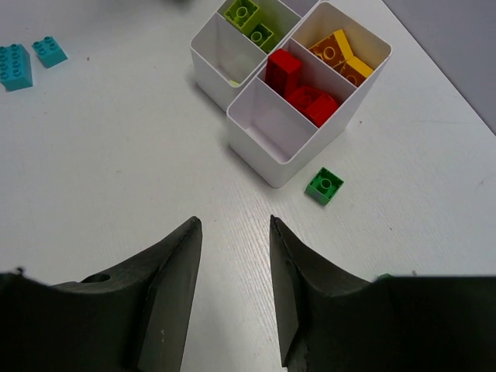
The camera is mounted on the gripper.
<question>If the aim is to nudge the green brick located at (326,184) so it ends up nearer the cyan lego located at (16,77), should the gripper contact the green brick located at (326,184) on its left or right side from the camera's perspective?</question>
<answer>right</answer>
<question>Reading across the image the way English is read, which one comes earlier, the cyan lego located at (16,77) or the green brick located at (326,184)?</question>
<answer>the cyan lego</answer>
